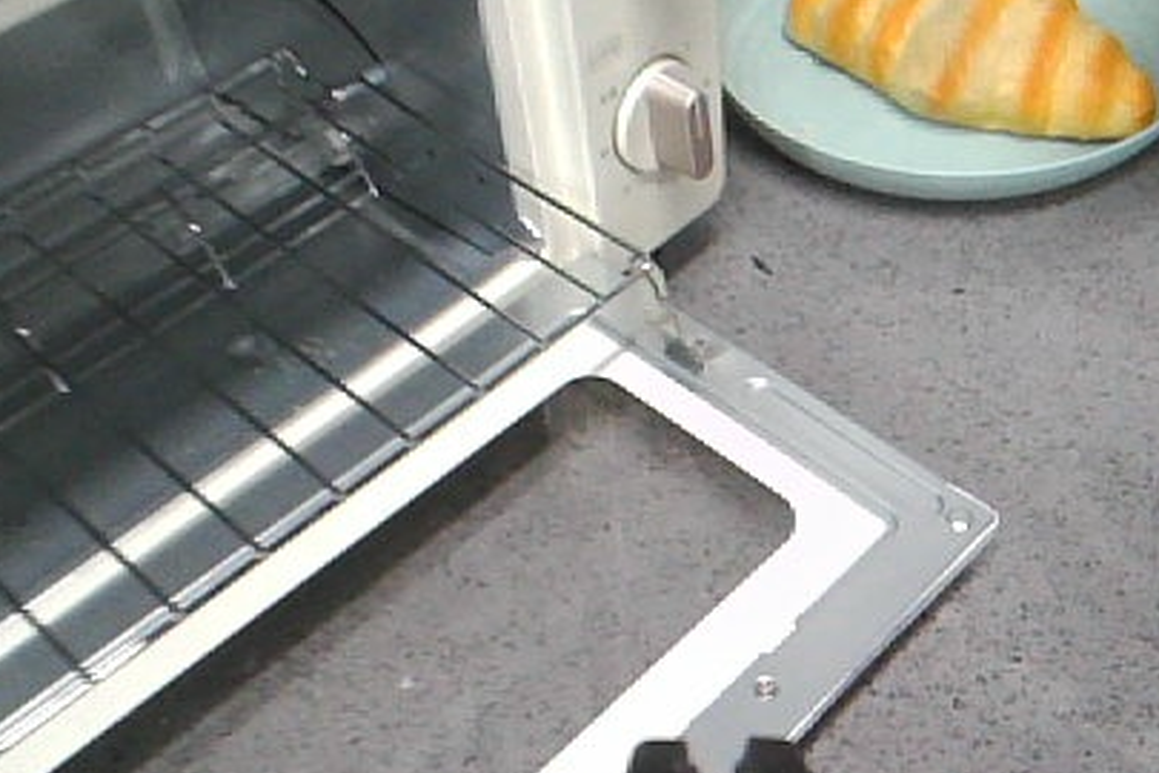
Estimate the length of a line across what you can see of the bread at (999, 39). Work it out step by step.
True size ~ 14.1 cm
Opposite edges: (788, 17), (1129, 54)
Size in the image = sqrt((1129 - 788)**2 + (54 - 17)**2) = 343 px
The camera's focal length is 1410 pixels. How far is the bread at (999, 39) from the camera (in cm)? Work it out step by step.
Depth = focal length * true size / size in the image = 1410 * 14.1 / 343 = 58.0 cm
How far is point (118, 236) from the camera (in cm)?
47.7
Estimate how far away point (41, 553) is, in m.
0.38
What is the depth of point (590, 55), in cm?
40.1
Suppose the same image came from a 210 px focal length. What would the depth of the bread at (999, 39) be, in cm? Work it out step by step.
Depth = focal length * true size / size in the image = 210 * 14.1 / 343 = 8.6 cm
